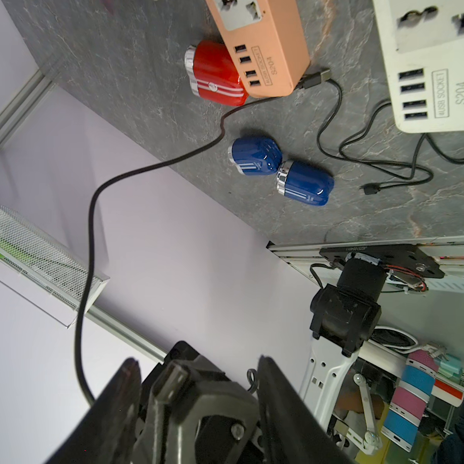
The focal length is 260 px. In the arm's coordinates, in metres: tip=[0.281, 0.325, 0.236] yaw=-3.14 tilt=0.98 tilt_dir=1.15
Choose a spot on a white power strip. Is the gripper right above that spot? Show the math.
White power strip: pixel (442, 56)
Going straight down, the gripper lands: above the image
Error right in the image ≈ 0.039 m
Error up in the image ≈ -0.015 m
Image right, in the arm's axes = (cos(yaw), sin(yaw)) = (cos(-3.14), sin(-3.14)) = (-1.000, -0.002)
Image up, in the arm's axes = (-sin(yaw), cos(yaw)) = (0.002, -1.000)
Move = error right * image right + error up * image up = 0.039 * (-1.000, -0.002) + (-0.015) * (0.002, -1.000) = (-0.039, 0.015) m
Goal = tip + move = (0.281, 0.325) + (-0.039, 0.015) = (0.242, 0.340) m
Length of the move = sqrt((-0.039)^2 + 0.015^2) = 0.042 m
Lined up (within 0.02 m)? 0.042 >= 0.02, so no
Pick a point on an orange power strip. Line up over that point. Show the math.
Orange power strip: pixel (269, 40)
Going straight down, the gripper lands: above the image
Error right in the image ≈ -0.059 m
Error up in the image ≈ -0.053 m
Image right, in the arm's axes = (cos(yaw), sin(yaw)) = (cos(-3.14), sin(-3.14)) = (-1.000, -0.002)
Image up, in the arm's axes = (-sin(yaw), cos(yaw)) = (0.002, -1.000)
Move = error right * image right + error up * image up = -0.059 * (-1.000, -0.002) + (-0.053) * (0.002, -1.000) = (0.059, 0.053) m
Goal = tip + move = (0.281, 0.325) + (0.059, 0.053) = (0.340, 0.378) m
Length of the move = sqrt(0.059^2 + 0.053^2) = 0.079 m
Lined up to begin with (within 0.02 m)? 0.079 >= 0.02, so no
